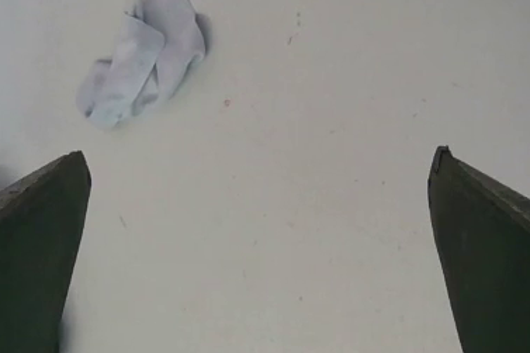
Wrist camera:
[INFO] length of the cloth @ <131, 83>: 106 millimeters
[INFO] the cloth @ <131, 83> distance from lens: 405 millimeters
